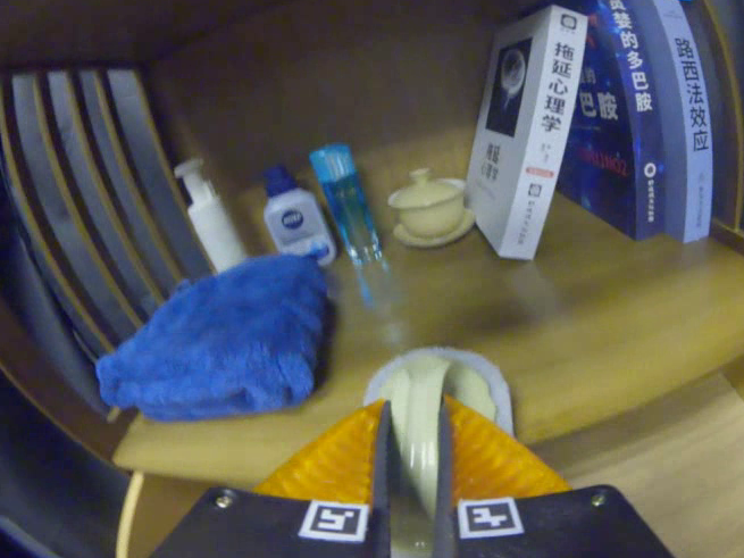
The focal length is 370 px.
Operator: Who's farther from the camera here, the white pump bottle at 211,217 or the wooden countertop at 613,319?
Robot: the white pump bottle
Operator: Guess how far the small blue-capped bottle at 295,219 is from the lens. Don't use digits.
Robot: three hundred seventy-five millimetres
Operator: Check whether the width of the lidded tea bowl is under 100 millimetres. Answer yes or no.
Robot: yes
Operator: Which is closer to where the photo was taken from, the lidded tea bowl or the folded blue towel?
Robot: the folded blue towel
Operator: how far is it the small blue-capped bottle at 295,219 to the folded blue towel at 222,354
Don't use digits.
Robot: two hundred sixteen millimetres
